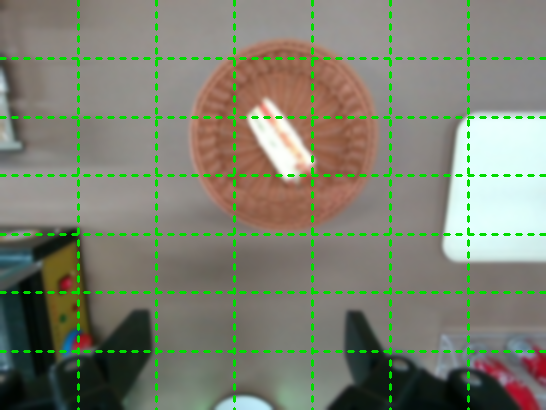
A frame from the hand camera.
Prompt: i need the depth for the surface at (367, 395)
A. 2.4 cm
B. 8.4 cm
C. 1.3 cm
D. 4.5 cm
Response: B. 8.4 cm

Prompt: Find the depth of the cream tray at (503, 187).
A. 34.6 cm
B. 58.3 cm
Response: B. 58.3 cm

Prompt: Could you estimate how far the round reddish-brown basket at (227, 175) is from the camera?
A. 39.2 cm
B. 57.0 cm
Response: B. 57.0 cm

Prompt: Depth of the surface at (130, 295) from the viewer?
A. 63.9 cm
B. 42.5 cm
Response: A. 63.9 cm

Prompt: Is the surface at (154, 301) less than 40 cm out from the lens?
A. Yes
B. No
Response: B. No

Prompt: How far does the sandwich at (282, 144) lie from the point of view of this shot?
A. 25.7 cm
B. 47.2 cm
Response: B. 47.2 cm

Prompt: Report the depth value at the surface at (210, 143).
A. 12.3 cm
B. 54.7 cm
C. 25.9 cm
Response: B. 54.7 cm

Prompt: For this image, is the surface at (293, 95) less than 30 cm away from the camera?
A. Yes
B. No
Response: B. No

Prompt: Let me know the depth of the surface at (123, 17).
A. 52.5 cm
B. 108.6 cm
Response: A. 52.5 cm

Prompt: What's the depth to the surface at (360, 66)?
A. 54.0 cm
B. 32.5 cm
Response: A. 54.0 cm

